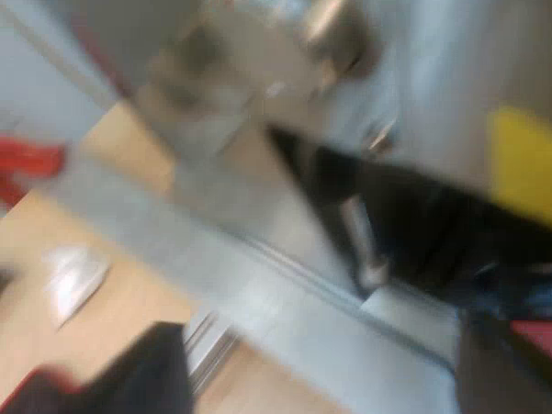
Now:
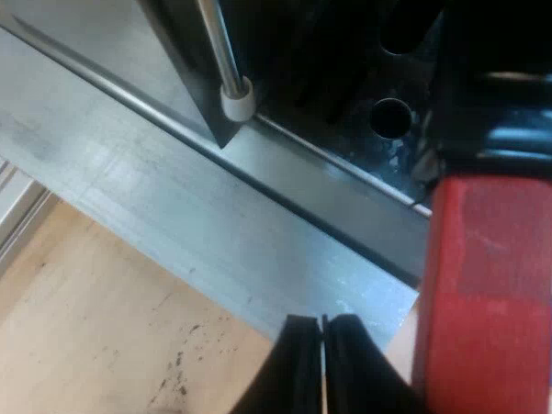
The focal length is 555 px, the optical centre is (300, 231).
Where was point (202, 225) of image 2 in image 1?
[349, 361]
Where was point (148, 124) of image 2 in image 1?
[310, 286]
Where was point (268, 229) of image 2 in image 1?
[401, 365]
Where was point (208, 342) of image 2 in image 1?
out of view
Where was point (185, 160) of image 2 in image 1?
[336, 311]
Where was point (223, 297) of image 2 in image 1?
out of view
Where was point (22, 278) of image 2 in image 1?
[211, 404]
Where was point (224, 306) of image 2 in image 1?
out of view
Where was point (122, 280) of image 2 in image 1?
[284, 408]
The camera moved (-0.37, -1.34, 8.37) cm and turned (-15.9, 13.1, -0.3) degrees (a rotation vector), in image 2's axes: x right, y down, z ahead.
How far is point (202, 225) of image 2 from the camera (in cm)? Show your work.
Match in image 1: (349, 361)
Lens distortion: small
Without the rotation = (349, 361) rotated by (15.9, -13.1, 0.3) degrees = (221, 204)
Shift in y = 204 - 225 = -21 px
Pixels from centre = 204 - 231 = -27 px
Depth = (focal length × move down - pixels from centre × move ahead) / shift = (555 × (-1.34) - (-27) × 8.37) / (-21) = (-743.7 - (-225.99)) / (-21) = -517.71 / (-21) = 24.7 cm
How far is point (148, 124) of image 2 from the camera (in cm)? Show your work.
Match in image 1: (310, 286)
Lens distortion: small
Without the rotation = (310, 286) rotated by (15.9, -13.1, 0.3) degrees = (180, 129)
Shift in x = 180 - 148 = 32 px
Pixels from centre = 180 - 300 = -120 px
Depth = (focal length × move right - pixels from centre × move ahead) / shift = (555 × (-0.37) - (-120) × 8.37) / 32 = (-205.35 - (-1004.4)) / 32 = 799.05 / 32 = 25.0 cm
